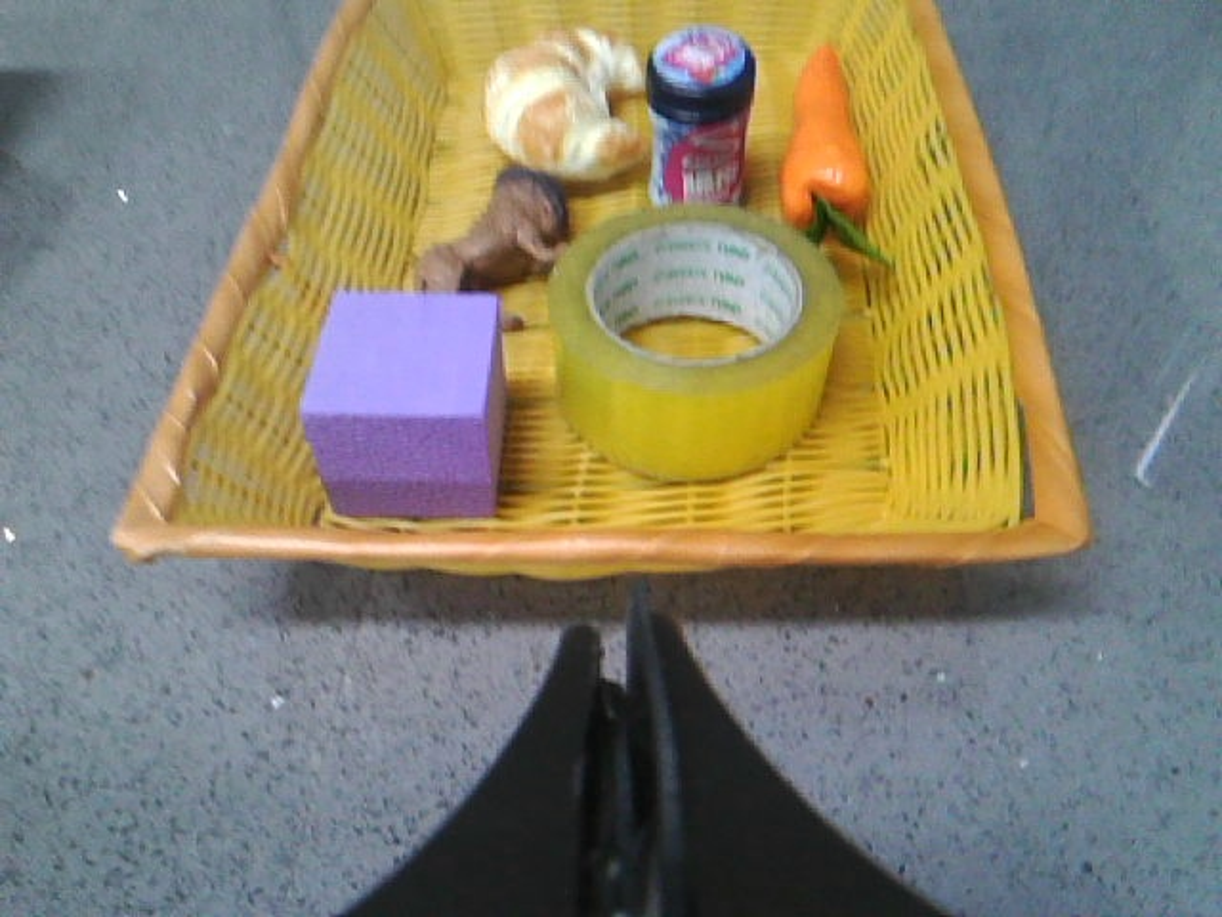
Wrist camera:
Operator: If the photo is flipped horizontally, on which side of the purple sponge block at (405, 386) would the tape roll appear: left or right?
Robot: Left
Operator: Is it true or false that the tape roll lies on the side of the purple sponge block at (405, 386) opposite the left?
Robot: True
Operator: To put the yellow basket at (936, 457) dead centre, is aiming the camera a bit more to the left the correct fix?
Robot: No
